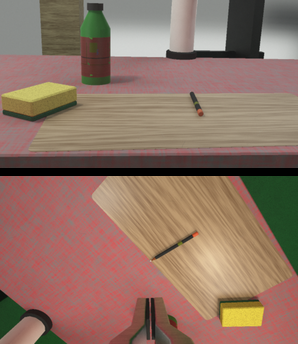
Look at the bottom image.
Left or right of the claw is the sponge?
[A] right
[B] left
[A] right
Figure out the distance from the fingertips to the pen.
[A] 24.1cm
[B] 51.0cm
[A] 24.1cm
Robot, how far up or down in your own frame do you need to shift to line up with the sponge?
[A] 16.4cm up
[B] 16.4cm down
[B] 16.4cm down
